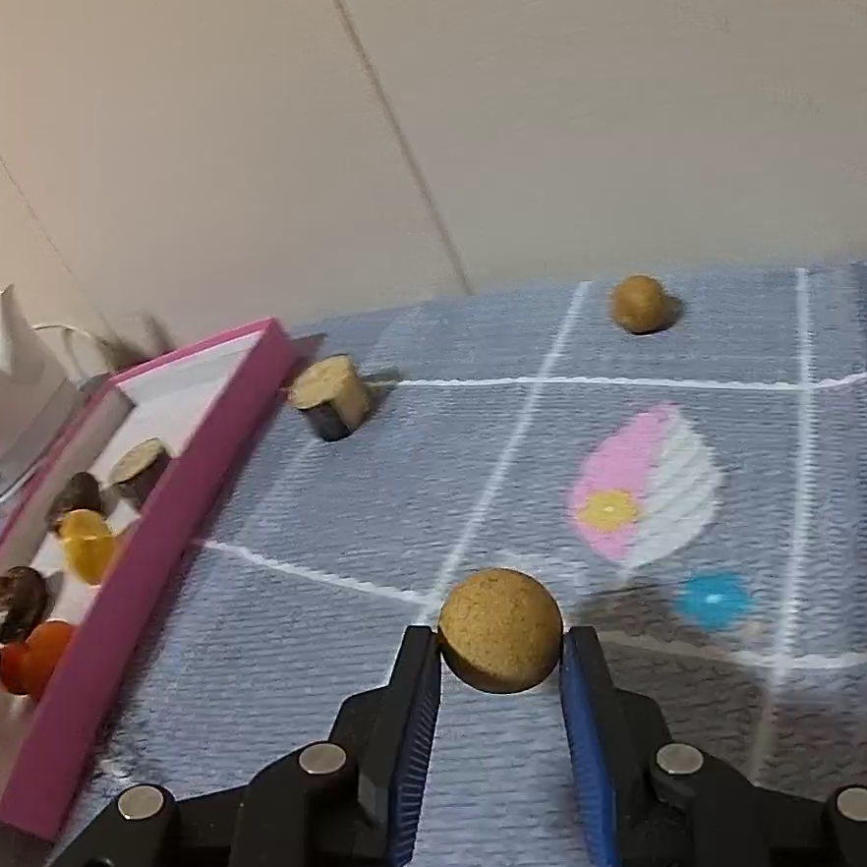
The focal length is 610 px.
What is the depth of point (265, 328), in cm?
32.1
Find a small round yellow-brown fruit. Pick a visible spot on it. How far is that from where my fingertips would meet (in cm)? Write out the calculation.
Where the fingertips would meet: pixel (505, 647), depth ≈ 12.9 cm
Small round yellow-brown fruit: pixel (497, 618), depth ≈ 11.6 cm
Forward = object depth − fingertip depth = 11.6 − 12.9 = -1.3 cm
Right of the fingertips ≈ -0.2 cm
Down from the fingertips ≈ -1.0 cm
Straight-line distance = √(forward² + right² + down²) = √((-1.3)² + (-0.2)² + (-1.0)²) = 1.7 cm
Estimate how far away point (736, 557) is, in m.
0.161
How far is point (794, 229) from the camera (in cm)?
23.5
